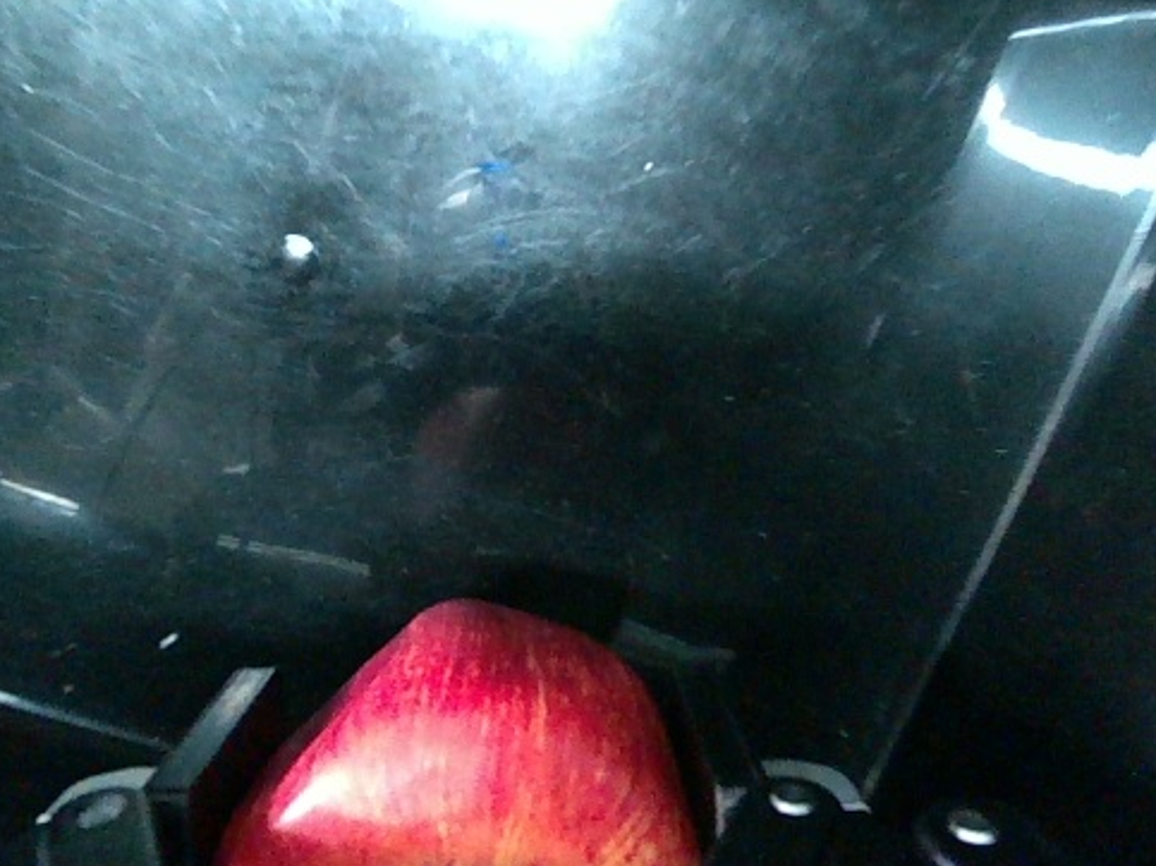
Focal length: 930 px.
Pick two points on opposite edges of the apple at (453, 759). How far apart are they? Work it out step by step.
True size ≈ 5.6 cm
Edge pixels: (274, 759), (673, 759)
Apparent size = 673 - 274 = 399 px
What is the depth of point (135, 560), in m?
0.183
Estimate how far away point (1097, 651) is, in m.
0.152
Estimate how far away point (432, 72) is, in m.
0.163
